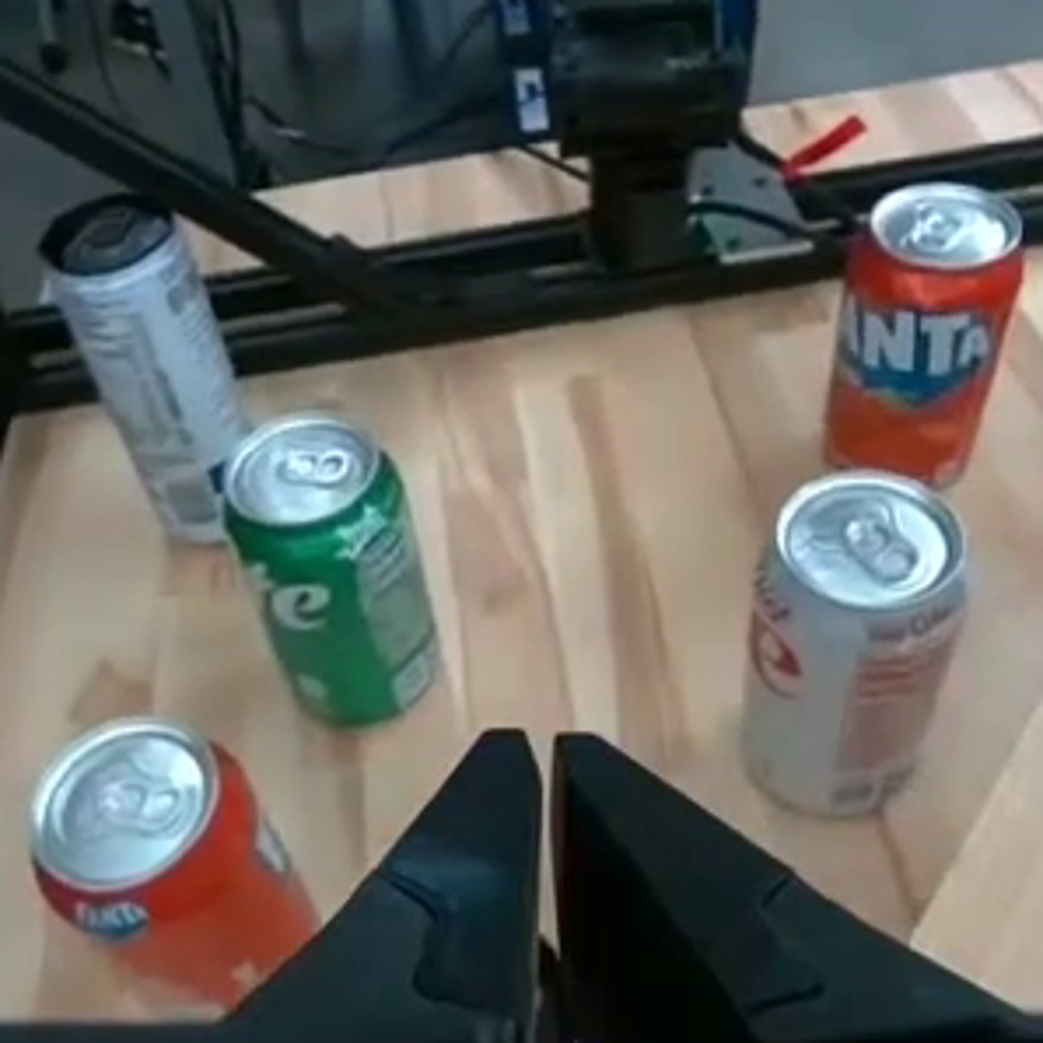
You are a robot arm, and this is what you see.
Query: The green can @ (309, 481) is the target. Which way does the Diet Coke can @ (862, 572) have to move in the image to reach it, right or left?
Result: left
Query: Which horizontal direction does the green can @ (309, 481) take toward the Fanta can @ (932, 274) in this image, right or left?
Result: right
Query: To land on the Fanta can @ (932, 274), should the Diet Coke can @ (862, 572) move up or down on screen?
Result: up
Query: For moving the green can @ (309, 481) to the Fanta can @ (932, 274), state the direction in the image: up or down.
Result: up
Query: Does the Diet Coke can @ (862, 572) span less than 10 centimeters in width? Answer yes or no.
Result: Yes
